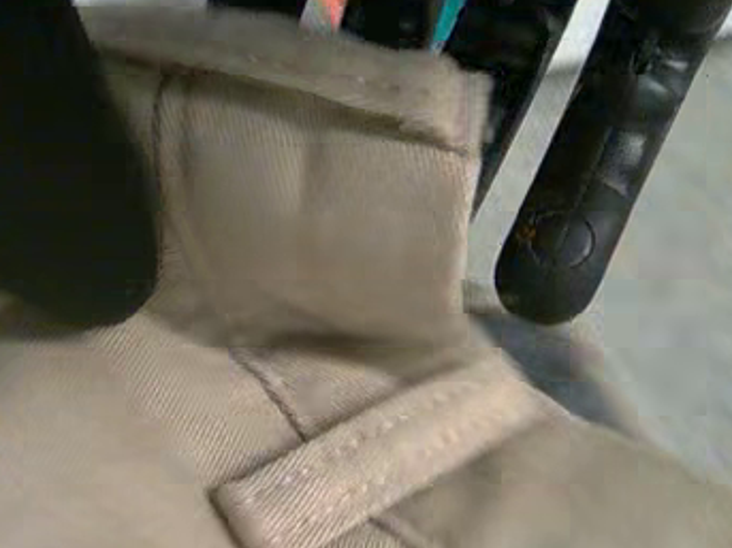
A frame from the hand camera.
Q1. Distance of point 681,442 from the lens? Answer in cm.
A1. 63.7 centimetres.

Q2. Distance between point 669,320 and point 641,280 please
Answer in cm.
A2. 4.7 centimetres.

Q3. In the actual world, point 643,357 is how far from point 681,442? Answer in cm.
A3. 7.8 centimetres.

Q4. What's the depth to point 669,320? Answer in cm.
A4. 69.9 centimetres.

